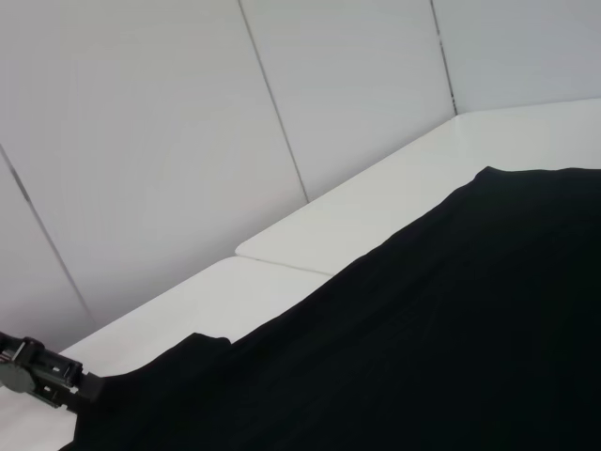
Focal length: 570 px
Of the spot at [134, 117] and the shirt at [423, 328], the shallower in depth is the shirt at [423, 328].
The camera is separated from the spot at [311, 211] by 902 millimeters.
The z-distance from the camera to the spot at [425, 274] is 580 millimeters.
Of the two, the spot at [315, 29] and the spot at [94, 188], the one nearest the camera is the spot at [94, 188].
The camera sees the spot at [343, 16] at a depth of 969 millimeters.
Relative to the camera, the spot at [64, 406] sits at a depth of 579 millimeters.
Straight-line distance, the shirt at [423, 328] to the spot at [343, 16]: 653 millimeters.
